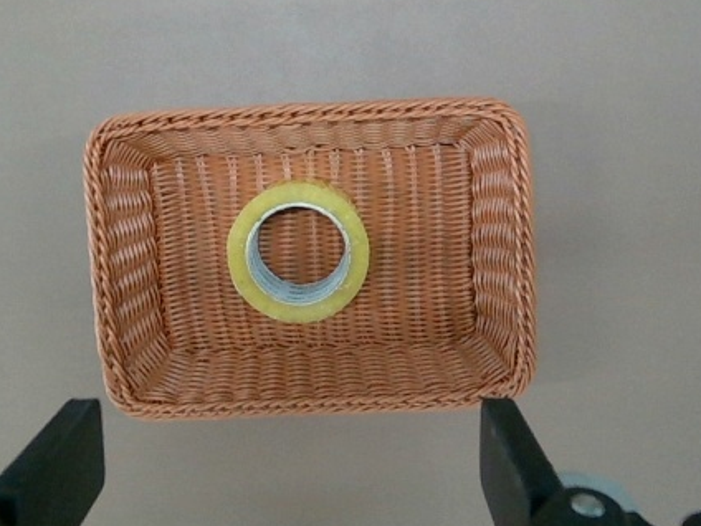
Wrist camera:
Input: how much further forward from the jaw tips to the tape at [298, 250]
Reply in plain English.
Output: For the fingertips to be even with the tape at [298, 250], the arm must advance 15.7 inches.
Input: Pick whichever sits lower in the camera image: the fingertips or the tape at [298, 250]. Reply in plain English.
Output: The fingertips are lower in the camera image.
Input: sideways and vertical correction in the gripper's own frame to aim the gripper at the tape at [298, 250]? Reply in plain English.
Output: The in-plane displacement from the gripper axis to the tape at [298, 250] amounts to 0.9 inches left and 1.7 inches down.
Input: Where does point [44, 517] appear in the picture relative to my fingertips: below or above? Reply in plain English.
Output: Point [44, 517] appears below the fingertips in the picture.
